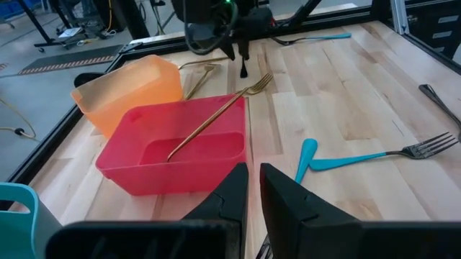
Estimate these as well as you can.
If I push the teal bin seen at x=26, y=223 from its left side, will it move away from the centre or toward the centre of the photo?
toward the centre

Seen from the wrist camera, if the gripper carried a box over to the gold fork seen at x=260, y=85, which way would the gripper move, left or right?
right

